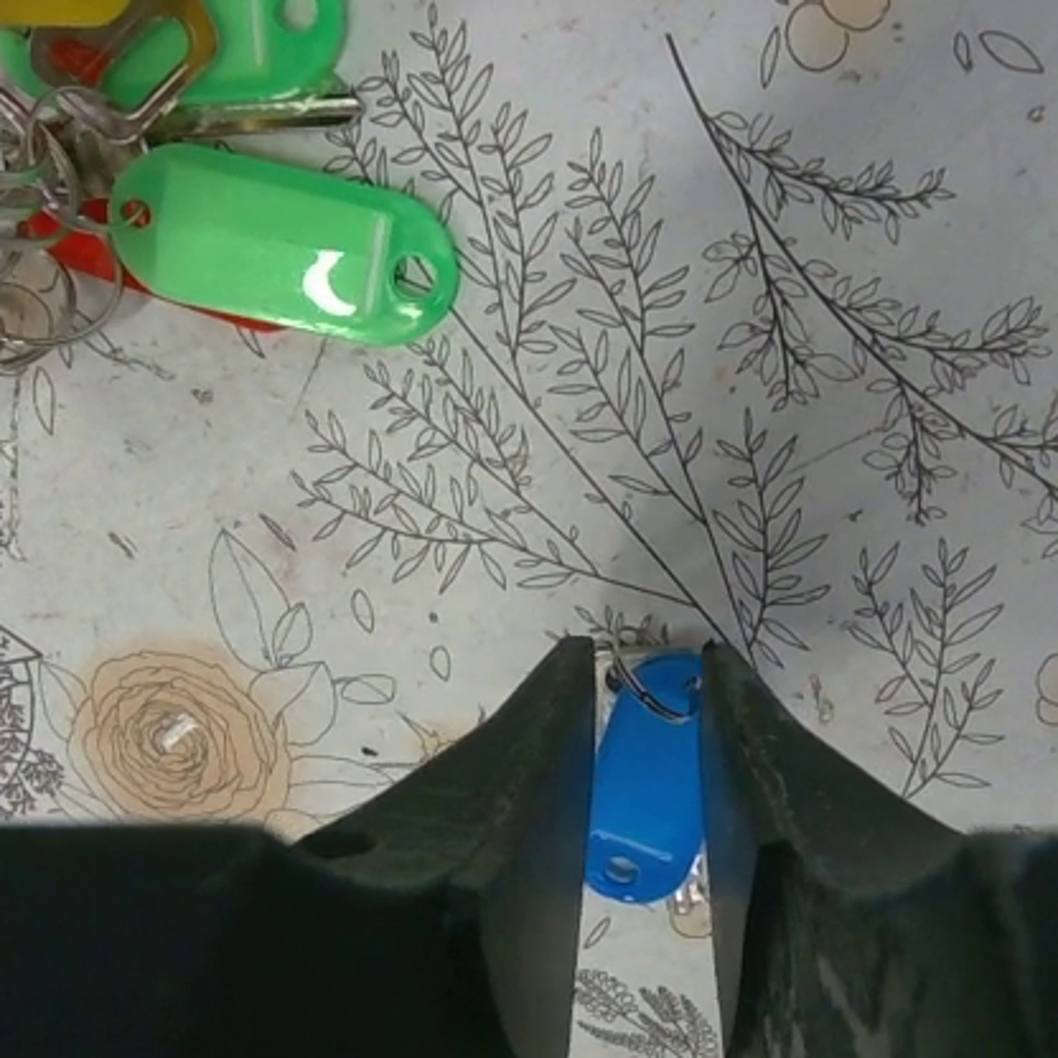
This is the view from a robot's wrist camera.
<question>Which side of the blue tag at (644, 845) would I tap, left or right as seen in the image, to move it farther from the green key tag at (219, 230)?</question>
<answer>Left.</answer>
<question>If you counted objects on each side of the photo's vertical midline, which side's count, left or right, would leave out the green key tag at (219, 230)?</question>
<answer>Right.</answer>
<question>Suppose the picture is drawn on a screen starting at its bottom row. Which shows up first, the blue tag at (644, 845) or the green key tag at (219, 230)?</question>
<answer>The blue tag.</answer>
